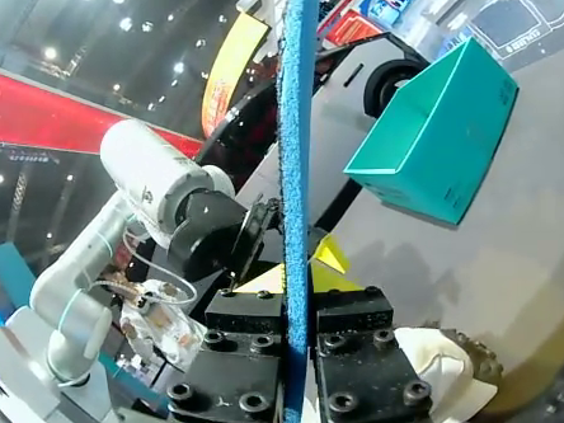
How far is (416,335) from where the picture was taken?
0.178 meters

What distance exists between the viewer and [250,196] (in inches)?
105.67

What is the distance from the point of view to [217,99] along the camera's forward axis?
19.455ft

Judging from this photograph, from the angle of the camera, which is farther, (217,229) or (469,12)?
(469,12)

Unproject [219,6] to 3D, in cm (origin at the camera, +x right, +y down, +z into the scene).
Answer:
(-169.0, -497.6, 515.3)

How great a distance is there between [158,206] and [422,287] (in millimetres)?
375

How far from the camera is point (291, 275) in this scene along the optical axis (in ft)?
0.257

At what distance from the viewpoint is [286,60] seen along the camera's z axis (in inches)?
2.42

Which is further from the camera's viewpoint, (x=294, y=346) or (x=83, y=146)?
(x=83, y=146)

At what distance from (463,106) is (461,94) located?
0.061 feet

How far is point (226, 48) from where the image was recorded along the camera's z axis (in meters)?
5.659

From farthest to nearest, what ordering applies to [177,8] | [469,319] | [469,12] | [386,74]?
[177,8], [469,12], [386,74], [469,319]

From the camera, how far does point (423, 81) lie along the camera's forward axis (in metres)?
0.529

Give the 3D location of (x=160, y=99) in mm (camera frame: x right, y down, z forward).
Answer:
(-3173, -2731, 5982)

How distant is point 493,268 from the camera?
24.1cm

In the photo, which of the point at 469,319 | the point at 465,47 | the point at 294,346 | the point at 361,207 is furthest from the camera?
the point at 361,207

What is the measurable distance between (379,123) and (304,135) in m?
0.692

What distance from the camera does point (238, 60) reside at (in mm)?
5716

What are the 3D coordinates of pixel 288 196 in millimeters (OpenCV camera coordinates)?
(2, -4, 72)

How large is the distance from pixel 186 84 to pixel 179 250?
712.0 centimetres

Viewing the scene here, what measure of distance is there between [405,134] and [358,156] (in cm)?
15.9

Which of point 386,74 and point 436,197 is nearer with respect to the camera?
point 436,197

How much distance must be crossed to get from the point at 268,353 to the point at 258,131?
9.359 feet
